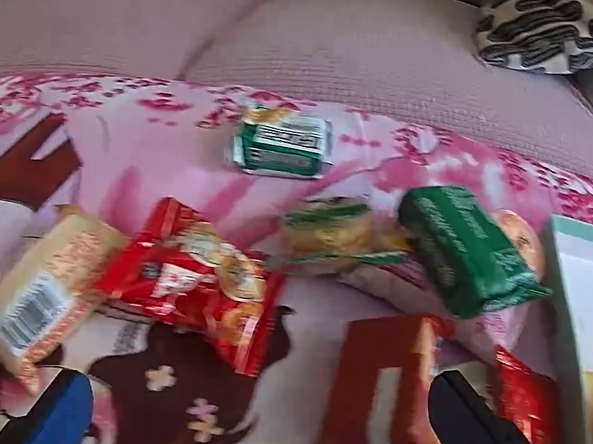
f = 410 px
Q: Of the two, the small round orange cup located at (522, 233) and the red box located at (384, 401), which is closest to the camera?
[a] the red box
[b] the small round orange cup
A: [a] the red box
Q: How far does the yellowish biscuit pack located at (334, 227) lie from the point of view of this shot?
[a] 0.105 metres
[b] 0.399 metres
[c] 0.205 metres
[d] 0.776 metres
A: [c] 0.205 metres
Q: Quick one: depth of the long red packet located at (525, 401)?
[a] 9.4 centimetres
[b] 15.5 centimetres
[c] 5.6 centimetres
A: [b] 15.5 centimetres
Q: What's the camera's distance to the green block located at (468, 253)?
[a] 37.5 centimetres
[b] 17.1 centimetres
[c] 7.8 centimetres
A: [b] 17.1 centimetres
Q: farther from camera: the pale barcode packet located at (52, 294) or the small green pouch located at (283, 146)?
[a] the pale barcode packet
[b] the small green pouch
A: [b] the small green pouch
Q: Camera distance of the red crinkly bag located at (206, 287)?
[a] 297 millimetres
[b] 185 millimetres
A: [b] 185 millimetres
